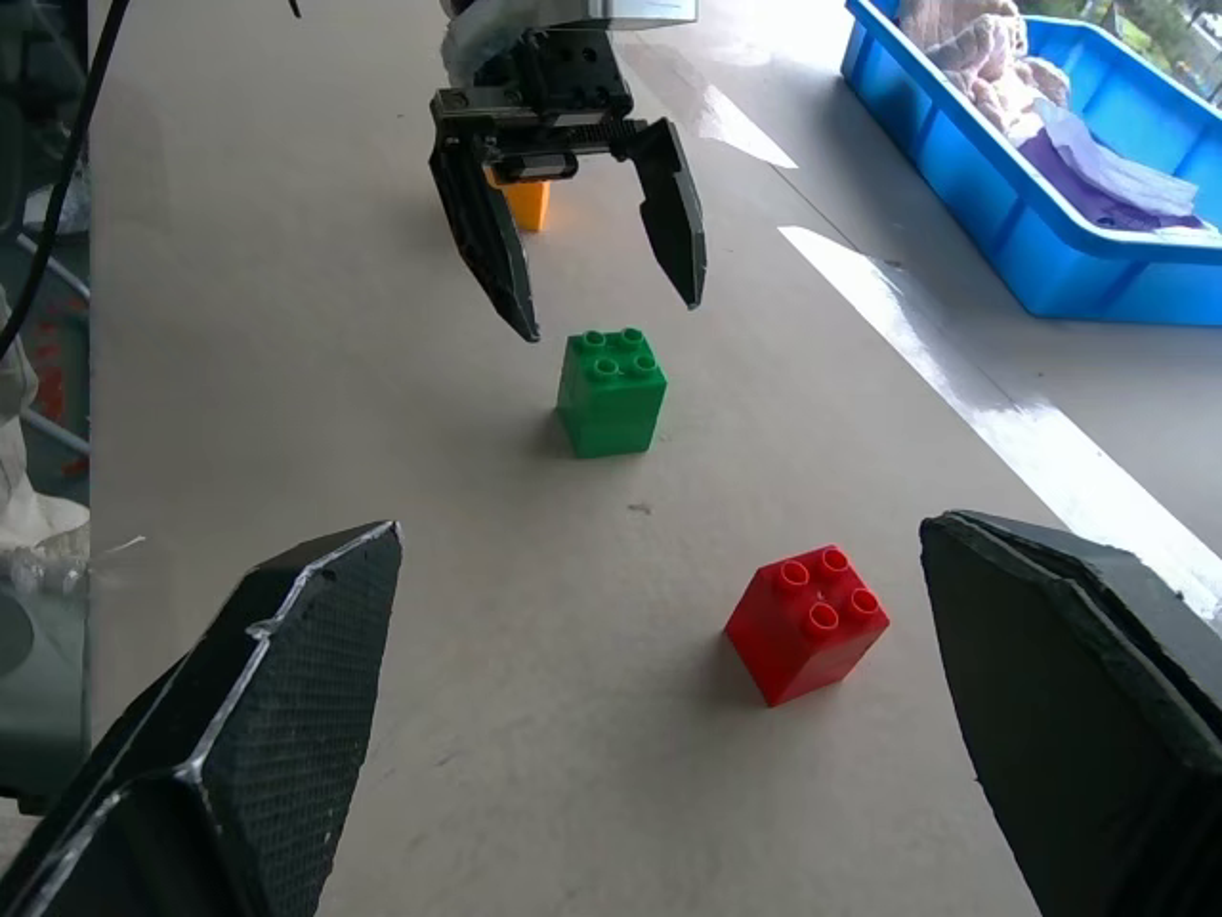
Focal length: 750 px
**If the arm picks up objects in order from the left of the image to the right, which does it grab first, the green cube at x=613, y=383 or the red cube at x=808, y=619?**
the green cube

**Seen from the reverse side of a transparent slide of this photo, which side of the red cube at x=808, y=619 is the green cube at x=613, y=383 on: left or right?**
right

